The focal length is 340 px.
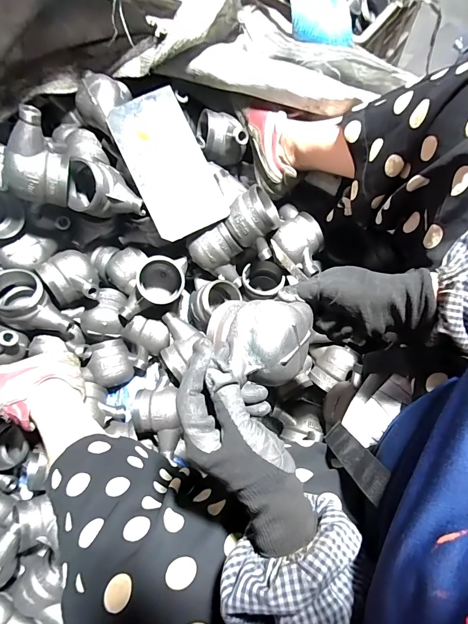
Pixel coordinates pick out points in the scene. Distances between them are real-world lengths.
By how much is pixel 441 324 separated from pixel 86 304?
564 millimetres

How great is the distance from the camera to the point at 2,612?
20.75 inches

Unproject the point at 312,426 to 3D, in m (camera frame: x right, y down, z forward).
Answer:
(0.133, 0.194, 0.545)

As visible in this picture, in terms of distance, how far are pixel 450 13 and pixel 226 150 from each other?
0.969m

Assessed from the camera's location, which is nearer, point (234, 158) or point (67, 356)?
point (67, 356)

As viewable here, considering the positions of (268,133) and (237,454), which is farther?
(268,133)

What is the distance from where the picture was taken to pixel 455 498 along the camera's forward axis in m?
0.184

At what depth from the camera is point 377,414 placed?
1.375 feet

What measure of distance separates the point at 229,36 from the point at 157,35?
5.16 inches

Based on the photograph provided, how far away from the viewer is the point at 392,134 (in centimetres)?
41.7

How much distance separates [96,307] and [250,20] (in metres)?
0.564

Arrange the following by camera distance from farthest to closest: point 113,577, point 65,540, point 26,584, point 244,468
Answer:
point 26,584
point 65,540
point 113,577
point 244,468

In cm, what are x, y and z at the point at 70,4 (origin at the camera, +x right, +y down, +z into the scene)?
(-29.4, -55.3, 70.5)

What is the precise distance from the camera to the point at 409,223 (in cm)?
43.9

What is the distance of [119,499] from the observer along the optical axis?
0.355m

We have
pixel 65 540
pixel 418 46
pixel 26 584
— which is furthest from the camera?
pixel 418 46

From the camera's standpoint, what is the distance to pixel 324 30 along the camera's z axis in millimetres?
562

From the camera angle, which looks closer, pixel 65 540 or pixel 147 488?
pixel 65 540

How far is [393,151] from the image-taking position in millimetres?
414

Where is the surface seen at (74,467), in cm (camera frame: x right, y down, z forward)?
(-18.8, 18.7, 40.0)

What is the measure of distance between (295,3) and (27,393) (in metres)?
0.698

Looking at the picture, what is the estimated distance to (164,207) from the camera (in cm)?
58.5

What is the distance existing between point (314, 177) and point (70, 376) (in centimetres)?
55.0
